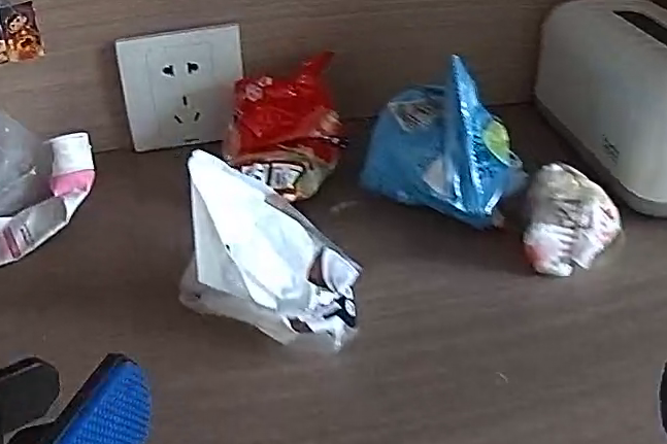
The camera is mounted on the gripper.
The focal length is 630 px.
If this photo were flipped horizontally, left to right, would the blue wrapper near (441, 148) be on the right or left side of the small crumpled wrapper near (568, 219)?
right
If a scanner read the photo column by column starting from the right, which would it reach first: the blue wrapper near (441, 148) or the small crumpled wrapper near (568, 219)?
the small crumpled wrapper
Taking image rows numbered from the bottom, is the row of the small crumpled wrapper near (568, 219) minus the row of the blue wrapper near (441, 148) negative or positive?
negative
